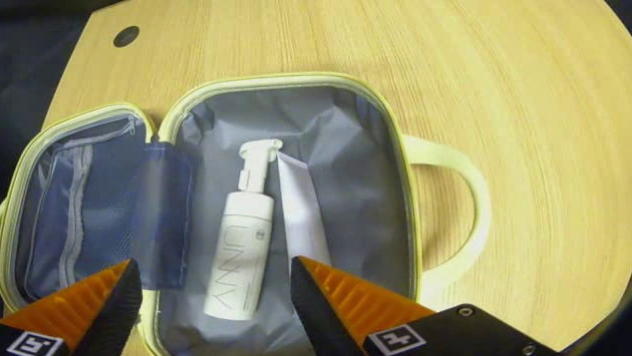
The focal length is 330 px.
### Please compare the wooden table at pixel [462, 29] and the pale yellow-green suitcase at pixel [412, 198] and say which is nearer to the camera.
The pale yellow-green suitcase

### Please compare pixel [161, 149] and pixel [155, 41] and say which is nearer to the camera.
Pixel [161, 149]

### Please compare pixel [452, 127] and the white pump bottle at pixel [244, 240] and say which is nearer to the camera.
The white pump bottle at pixel [244, 240]

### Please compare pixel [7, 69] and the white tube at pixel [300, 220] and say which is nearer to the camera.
The white tube at pixel [300, 220]

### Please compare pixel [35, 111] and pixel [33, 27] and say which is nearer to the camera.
Pixel [33, 27]

